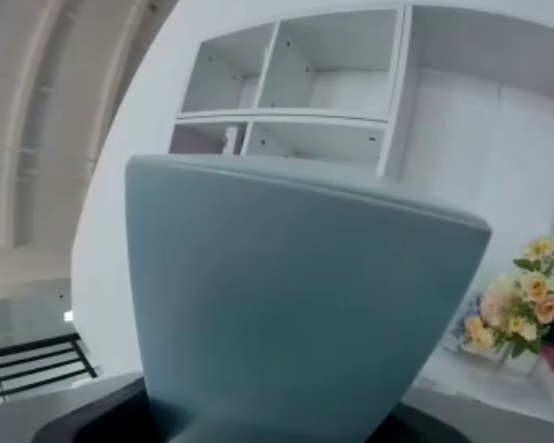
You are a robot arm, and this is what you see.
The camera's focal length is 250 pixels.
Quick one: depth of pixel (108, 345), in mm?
1518 millimeters

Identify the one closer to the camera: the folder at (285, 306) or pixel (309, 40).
the folder at (285, 306)

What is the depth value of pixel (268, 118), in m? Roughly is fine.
0.58 meters

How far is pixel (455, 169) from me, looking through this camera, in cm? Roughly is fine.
58 centimeters

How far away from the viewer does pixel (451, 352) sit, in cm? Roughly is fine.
46 centimeters

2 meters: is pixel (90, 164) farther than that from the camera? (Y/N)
Y

